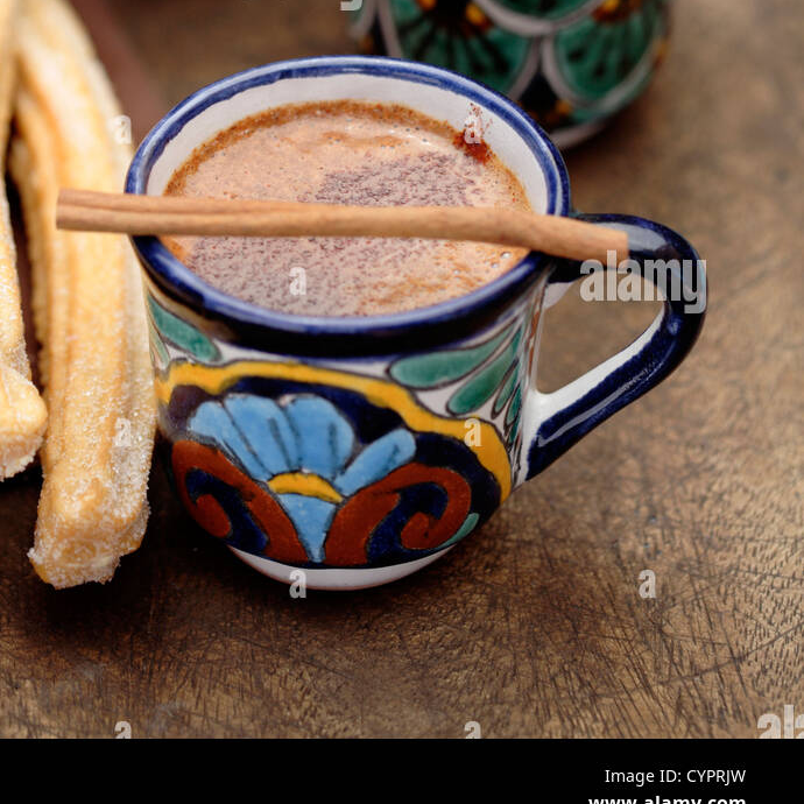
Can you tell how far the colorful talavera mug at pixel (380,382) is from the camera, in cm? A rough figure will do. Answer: 43 centimeters
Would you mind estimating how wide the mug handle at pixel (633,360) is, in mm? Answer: 27 millimeters
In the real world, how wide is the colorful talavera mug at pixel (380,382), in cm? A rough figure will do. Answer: 9 centimeters
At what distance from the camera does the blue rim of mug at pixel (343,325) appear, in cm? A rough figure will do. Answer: 42 centimeters
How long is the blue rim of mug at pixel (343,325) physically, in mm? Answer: 74 millimeters
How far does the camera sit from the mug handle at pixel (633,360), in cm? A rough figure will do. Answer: 47 centimeters
